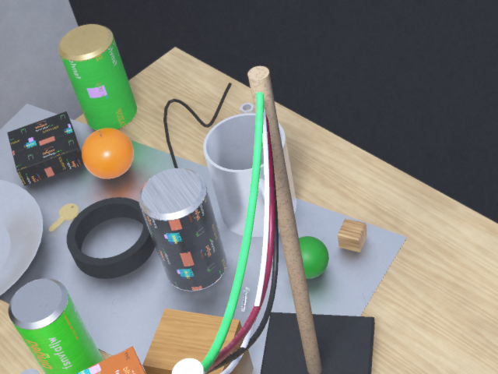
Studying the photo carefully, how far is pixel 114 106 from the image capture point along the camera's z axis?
104.1 centimetres

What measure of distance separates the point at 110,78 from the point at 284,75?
1.516 meters

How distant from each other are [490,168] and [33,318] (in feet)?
5.304

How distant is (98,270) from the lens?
905 millimetres

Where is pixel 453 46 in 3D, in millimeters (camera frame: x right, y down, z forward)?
(586, -403, 2463)

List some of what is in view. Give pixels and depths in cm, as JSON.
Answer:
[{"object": "box", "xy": [45, 148], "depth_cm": 102.9}]

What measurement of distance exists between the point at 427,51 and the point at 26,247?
1762 mm

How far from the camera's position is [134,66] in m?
2.629

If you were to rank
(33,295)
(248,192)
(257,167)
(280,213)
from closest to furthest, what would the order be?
(257,167)
(280,213)
(33,295)
(248,192)

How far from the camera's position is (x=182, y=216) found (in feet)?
2.618

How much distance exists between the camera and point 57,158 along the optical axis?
1018 millimetres

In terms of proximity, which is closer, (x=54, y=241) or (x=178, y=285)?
(x=178, y=285)

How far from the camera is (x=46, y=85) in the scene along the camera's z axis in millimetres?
1414

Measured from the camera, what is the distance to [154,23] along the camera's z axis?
276.2 centimetres

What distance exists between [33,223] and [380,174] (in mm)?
392

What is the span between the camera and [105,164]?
97.8 cm

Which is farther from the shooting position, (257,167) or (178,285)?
(178,285)

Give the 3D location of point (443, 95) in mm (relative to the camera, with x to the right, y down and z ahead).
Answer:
(528, -249, 2334)
